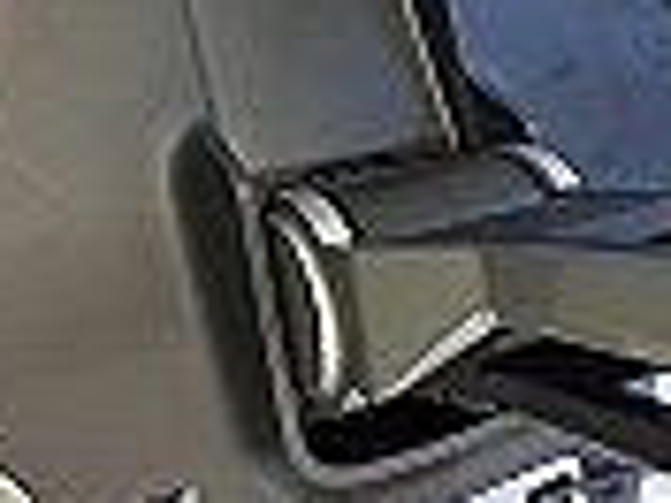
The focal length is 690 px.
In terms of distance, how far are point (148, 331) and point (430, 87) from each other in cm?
27.4

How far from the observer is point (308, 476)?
39.6 cm

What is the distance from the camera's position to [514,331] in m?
0.319

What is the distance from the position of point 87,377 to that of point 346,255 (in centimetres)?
16.1

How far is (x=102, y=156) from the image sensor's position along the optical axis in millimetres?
384

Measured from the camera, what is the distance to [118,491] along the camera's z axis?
0.377m

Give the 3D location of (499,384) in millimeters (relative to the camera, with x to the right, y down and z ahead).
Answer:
(71, 58, 312)

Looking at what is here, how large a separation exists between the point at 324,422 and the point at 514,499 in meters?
0.150

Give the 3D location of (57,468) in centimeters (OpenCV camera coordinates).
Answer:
(-14.9, 11.6, 36.7)

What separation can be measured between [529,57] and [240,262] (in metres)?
0.283

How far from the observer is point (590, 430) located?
0.290m

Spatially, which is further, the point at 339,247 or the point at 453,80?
the point at 453,80

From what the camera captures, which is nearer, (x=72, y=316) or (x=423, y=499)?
(x=72, y=316)

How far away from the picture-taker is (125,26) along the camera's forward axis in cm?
39.5

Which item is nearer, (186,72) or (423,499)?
(186,72)

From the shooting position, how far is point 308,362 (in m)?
0.369

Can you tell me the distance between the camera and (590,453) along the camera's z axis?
1.720 ft

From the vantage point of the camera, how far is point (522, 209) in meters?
0.379

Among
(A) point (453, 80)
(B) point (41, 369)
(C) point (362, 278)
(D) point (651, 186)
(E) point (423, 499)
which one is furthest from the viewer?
(D) point (651, 186)

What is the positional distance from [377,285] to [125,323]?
0.150 meters

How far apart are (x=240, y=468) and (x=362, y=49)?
29.7cm

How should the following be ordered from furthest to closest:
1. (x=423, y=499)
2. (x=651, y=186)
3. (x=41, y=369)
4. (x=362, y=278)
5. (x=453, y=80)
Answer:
(x=651, y=186) > (x=453, y=80) > (x=423, y=499) > (x=41, y=369) > (x=362, y=278)

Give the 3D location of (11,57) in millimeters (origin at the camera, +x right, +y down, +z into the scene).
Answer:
(-181, -109, 371)
